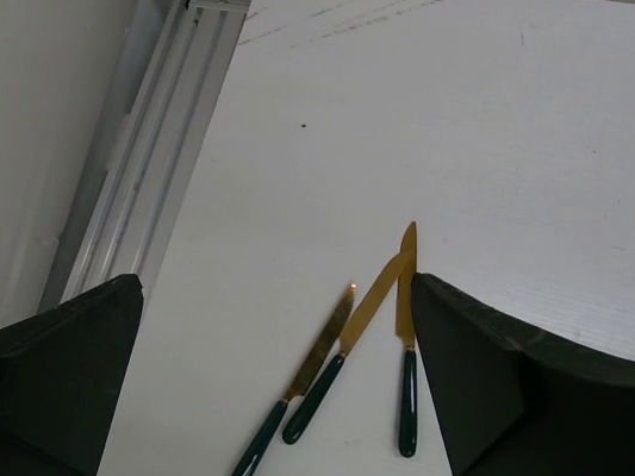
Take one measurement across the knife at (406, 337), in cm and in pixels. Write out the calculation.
Actual size ≈ 18.9 cm
Edge pixels: (406, 230), (406, 457)
Apparent size = 457 - 230 = 227 px
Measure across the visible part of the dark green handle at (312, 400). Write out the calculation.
Actual size ≈ 8.2 cm
Edge pixels: (285, 442), (343, 356)
Apparent size = sqrt((343 - 285)^2 + (442 - 356)^2) = 104 px
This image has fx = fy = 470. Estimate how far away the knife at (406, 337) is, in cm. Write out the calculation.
Distance from the camera = focal length * actual size / apparent size = 470 * 18.9 / 227 = 39.1 cm
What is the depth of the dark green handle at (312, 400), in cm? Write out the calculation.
Distance from the camera = focal length * actual size / apparent size = 470 * 8.2 / 104 = 37.1 cm
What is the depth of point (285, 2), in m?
0.516
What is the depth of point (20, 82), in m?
0.407
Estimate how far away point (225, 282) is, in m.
0.423
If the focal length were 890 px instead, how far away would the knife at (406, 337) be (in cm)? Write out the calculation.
Distance from the camera = focal length * actual size / apparent size = 890 * 18.9 / 227 = 74.1 cm
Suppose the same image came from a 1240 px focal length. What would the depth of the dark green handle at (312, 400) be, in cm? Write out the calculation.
Distance from the camera = focal length * actual size / apparent size = 1240 * 8.2 / 104 = 97.8 cm
